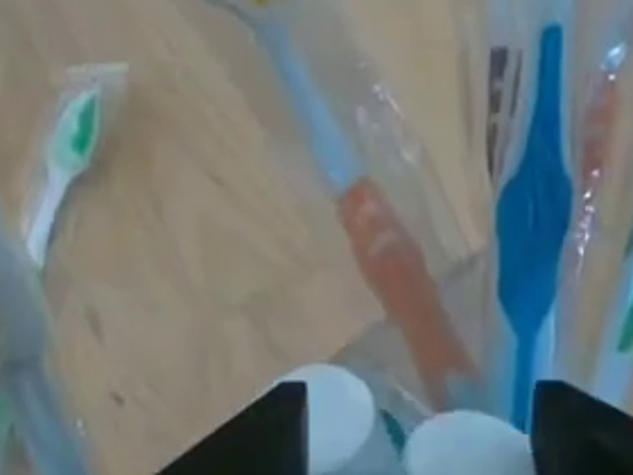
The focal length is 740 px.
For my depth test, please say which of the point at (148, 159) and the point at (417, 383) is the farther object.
The point at (148, 159)

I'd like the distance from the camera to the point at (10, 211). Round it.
10 inches

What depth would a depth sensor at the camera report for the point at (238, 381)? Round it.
9 inches

